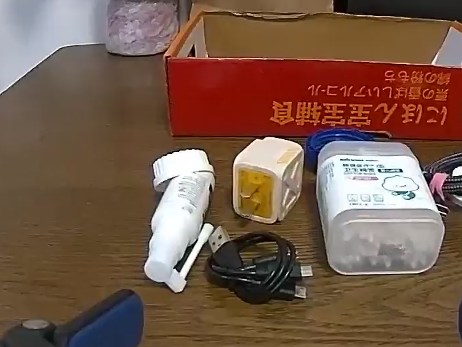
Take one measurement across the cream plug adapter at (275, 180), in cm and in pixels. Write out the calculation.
Real size ≈ 4.7 cm
Endpoints: (232, 180), (302, 180)
Size in pixels = 302 − 232 = 70 px
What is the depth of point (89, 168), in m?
0.366
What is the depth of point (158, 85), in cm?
54.5
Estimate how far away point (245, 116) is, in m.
0.414
